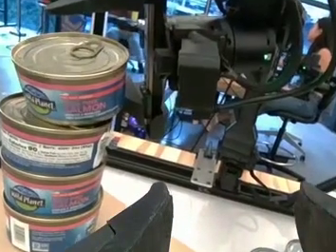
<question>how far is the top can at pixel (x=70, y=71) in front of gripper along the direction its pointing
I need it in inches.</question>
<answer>approximately 4.7 inches</answer>
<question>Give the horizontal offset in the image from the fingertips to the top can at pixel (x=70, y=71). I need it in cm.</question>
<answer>left: 10.3 centimetres</answer>
